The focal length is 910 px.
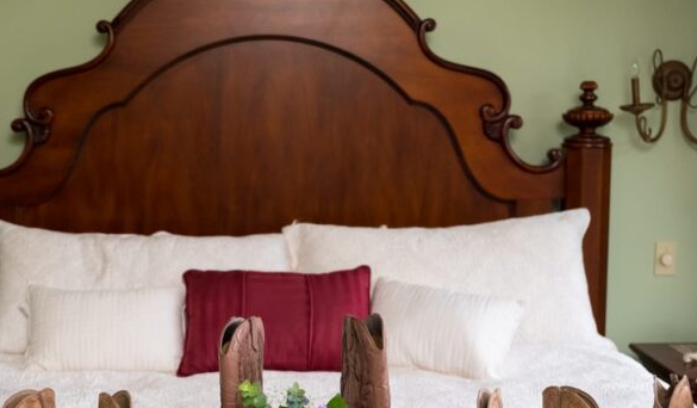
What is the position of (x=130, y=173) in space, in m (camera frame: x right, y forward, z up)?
(-0.69, 2.81, 0.10)

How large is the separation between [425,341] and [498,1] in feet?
3.92

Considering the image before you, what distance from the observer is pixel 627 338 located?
3.09 metres

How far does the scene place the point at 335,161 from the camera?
9.43ft

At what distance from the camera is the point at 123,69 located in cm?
278

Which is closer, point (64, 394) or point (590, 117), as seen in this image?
point (64, 394)

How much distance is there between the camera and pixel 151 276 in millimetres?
2554

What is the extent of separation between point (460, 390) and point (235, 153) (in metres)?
1.09

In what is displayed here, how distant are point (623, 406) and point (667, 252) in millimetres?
1123

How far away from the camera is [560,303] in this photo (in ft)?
8.66

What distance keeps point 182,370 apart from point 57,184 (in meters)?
0.82

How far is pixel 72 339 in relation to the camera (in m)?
2.34

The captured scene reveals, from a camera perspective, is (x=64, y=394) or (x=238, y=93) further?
(x=238, y=93)

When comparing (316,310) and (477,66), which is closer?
(316,310)

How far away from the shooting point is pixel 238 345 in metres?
1.54

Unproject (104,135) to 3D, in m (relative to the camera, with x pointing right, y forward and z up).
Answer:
(-0.77, 2.80, 0.22)

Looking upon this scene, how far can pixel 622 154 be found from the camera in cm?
303

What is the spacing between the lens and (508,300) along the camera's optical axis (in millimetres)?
2454

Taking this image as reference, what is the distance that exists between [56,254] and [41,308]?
0.71 ft

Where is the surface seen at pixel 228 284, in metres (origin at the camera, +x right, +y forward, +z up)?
(-0.33, 2.45, -0.22)

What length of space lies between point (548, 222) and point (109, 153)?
4.45 ft
